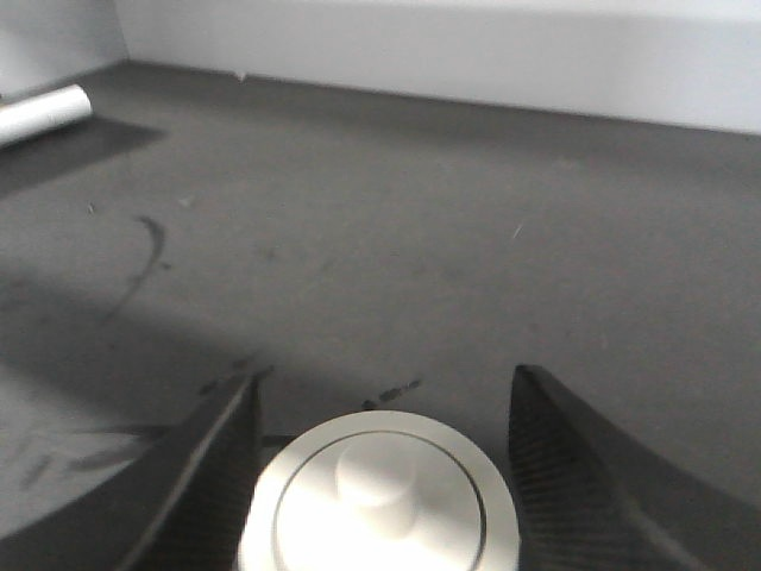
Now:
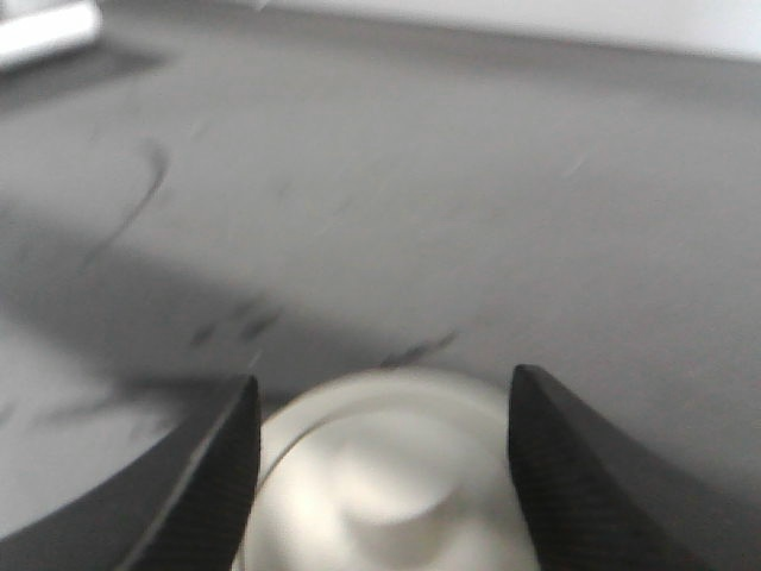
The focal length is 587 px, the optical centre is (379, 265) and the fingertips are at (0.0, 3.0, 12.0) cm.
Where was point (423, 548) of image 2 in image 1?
[403, 524]
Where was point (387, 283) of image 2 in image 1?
[363, 336]
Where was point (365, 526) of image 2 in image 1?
[358, 509]
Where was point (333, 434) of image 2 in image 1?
[326, 458]
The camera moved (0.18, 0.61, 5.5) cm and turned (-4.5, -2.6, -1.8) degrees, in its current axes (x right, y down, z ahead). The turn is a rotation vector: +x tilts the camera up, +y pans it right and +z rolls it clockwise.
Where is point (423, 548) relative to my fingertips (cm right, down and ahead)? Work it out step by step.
Same point in image 1: (403, 524)
Lens distortion: small
With the camera's turn undone = (403, 524) rotated by (4.5, 2.6, 1.8) degrees = (421, 472)
Disparity in y = 472 − 548 = -76 px
Pixels from centre = 472 − 265 = 207 px
Depth = (focal length × move down − pixels from centre × move ahead) / disparity = (587 × 0.61 − 207 × 5.5) / (-76) = (358.07 − 1138.5) / (-76) = -780.43 / (-76) = 10.3 cm
Right of the camera = (x − centre x) × depth / focal length = (423 − 379) × 10.3 / 587 = 0.8 cm
Down from the camera = (y − centre y) × depth / focal length = (548 − 265) × 10.3 / 587 = 5.0 cm
From the fingertips = (right, down, depth) − fingertips = (0.8, 5.0, 10.3) − (0.0, 3.0, 12.0) = (0.8, 2.0, -1.7) cm
Between the fingers? maybe
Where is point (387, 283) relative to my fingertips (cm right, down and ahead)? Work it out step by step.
Same point in image 1: (363, 336)
Lens distortion: small
With the camera's turn undone = (363, 336) rotated by (4.5, 2.6, 1.8) degrees = (388, 289)
Disparity in y = 289 − 283 = 6 px, too small to triangulate
Depth by eye ≈ 31.3 cm
Right of the camera = (x − centre x) × depth / focal length = (387 − 379) × 31.3 / 587 = 0.4 cm
Down from the camera = (y − centre y) × depth / focal length = (283 − 265) × 31.3 / 587 = 1.0 cm
From the fingertips = (right, down, depth) − fingertips = (0.4, 1.0, 31.3) − (0.0, 3.0, 12.0) = (0.4, -2.0, 19.3) cm
Between the fingers? no
